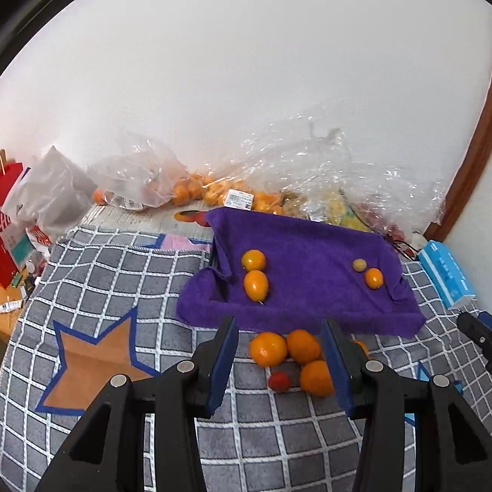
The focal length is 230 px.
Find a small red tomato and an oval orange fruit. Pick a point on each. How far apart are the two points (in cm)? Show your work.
Small red tomato: pixel (280, 383), depth ≈ 21.8 cm
Oval orange fruit: pixel (267, 347), depth ≈ 23.6 cm
Gap across the image ≈ 3.7 cm
Depth gap = 23.6 - 21.8 = 1.8 cm
Straight-line distance = √(gap across the image² + depth gap²) = √(3.7² + 1.8²) = 4.1 cm
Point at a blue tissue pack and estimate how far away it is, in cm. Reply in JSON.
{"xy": [454, 289], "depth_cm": 37.9}
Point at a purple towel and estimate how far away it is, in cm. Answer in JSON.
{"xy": [313, 282], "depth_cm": 35.9}
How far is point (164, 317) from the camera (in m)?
0.243
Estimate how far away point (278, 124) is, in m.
0.372
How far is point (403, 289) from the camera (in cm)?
36.2
